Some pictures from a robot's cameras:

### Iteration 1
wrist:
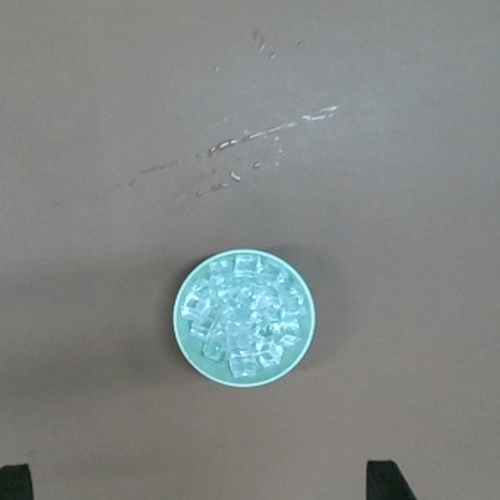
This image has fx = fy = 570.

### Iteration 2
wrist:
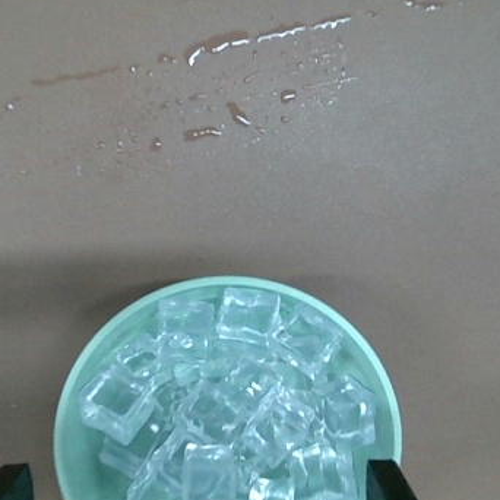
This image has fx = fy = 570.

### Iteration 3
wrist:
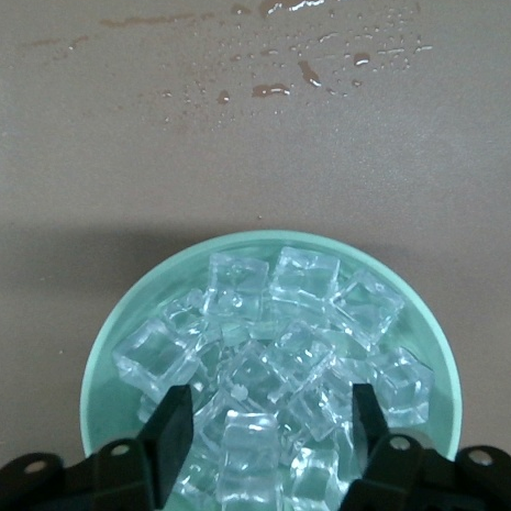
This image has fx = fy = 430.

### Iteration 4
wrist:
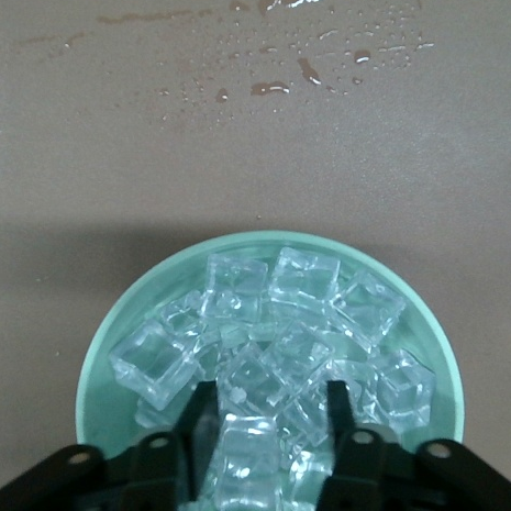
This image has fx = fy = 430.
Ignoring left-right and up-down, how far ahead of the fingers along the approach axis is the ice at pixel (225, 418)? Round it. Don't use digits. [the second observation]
seven centimetres
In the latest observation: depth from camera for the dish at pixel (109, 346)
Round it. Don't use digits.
fifteen centimetres
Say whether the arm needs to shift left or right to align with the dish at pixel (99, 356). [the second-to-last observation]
left
